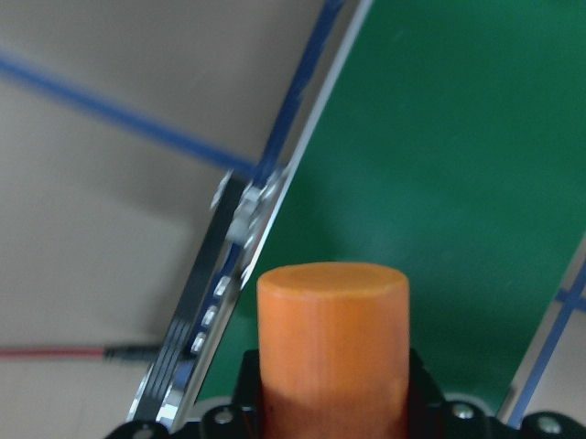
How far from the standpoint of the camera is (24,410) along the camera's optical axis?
0.872 ft

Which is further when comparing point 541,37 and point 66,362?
point 66,362

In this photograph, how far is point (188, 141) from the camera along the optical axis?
9.98 inches

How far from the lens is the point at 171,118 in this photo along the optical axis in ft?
0.821

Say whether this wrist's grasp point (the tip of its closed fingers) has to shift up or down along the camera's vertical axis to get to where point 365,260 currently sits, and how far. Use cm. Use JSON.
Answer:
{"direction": "up", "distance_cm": 3.9}

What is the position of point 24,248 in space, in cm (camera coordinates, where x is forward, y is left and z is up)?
(25.1, 16.0, -1.6)

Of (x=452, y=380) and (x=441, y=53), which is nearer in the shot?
(x=441, y=53)

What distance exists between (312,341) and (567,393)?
310mm

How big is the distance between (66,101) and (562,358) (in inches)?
14.87

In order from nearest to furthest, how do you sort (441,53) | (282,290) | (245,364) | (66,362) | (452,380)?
1. (282,290)
2. (245,364)
3. (441,53)
4. (452,380)
5. (66,362)

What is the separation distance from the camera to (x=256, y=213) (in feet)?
0.717

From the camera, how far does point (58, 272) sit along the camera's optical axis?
0.838 feet

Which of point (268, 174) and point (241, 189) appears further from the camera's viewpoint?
point (268, 174)

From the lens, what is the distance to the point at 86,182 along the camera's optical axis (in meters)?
0.250

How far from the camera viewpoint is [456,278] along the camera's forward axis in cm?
20.9

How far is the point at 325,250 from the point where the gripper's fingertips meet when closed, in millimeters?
58

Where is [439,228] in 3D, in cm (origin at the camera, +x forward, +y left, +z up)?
(20.4, -6.9, -0.3)

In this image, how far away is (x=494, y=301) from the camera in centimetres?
21.4

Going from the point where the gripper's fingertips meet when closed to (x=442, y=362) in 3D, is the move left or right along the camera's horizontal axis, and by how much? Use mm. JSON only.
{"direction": "right", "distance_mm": 62}

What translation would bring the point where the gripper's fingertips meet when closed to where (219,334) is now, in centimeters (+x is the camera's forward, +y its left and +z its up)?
(3.9, 4.8, 0.4)

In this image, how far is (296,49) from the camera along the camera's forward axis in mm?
253

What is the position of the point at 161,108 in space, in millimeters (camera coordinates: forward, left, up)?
(249, 78, 66)

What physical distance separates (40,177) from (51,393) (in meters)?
0.136

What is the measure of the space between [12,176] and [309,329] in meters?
0.221

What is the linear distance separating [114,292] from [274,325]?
0.180 metres

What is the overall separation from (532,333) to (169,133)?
8.96 inches

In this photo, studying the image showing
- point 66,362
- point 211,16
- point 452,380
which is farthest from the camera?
point 66,362
